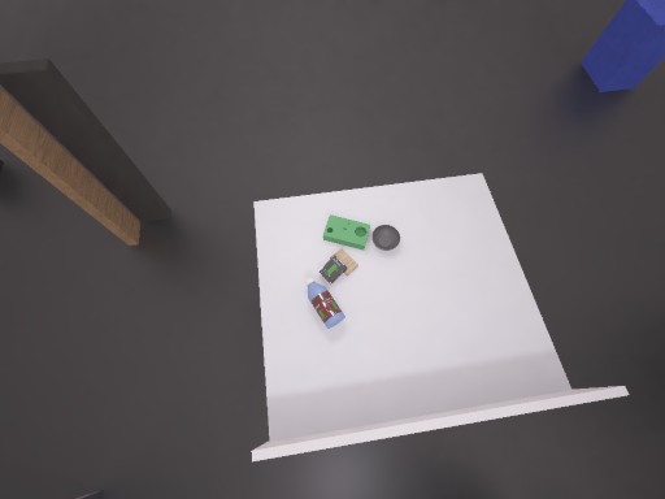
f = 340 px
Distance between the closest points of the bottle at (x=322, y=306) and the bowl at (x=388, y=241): 211 millimetres
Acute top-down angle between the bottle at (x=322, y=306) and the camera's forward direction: 34 deg
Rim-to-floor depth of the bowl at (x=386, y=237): 30 millimetres
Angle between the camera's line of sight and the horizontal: 65 deg
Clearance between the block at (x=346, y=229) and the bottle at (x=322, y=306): 147 millimetres
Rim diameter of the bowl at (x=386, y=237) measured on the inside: 88 millimetres
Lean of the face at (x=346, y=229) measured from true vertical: 90 deg
